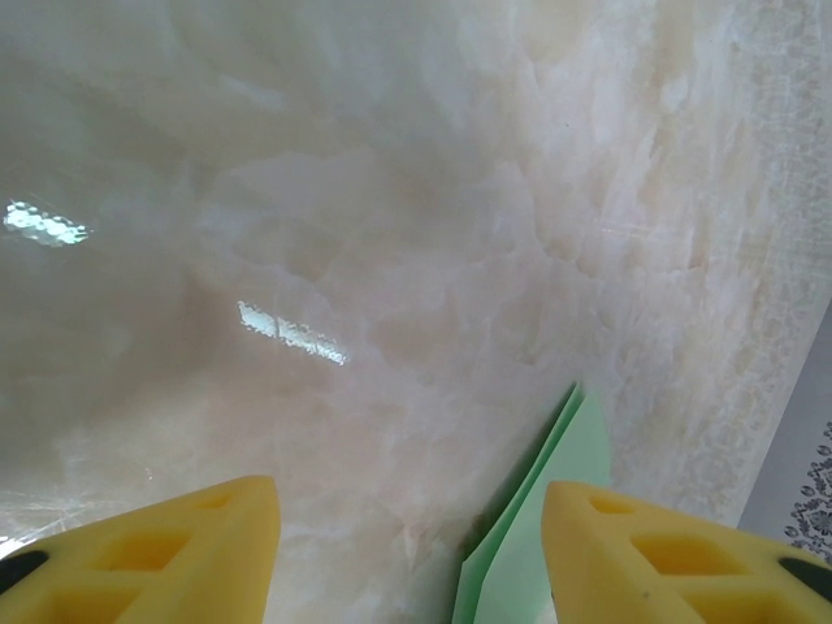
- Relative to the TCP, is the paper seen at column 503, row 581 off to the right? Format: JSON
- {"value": true}
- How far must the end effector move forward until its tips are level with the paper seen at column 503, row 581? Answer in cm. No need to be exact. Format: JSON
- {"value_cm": 9}
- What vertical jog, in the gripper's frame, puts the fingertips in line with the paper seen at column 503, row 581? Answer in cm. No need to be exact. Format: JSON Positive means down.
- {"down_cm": 14}
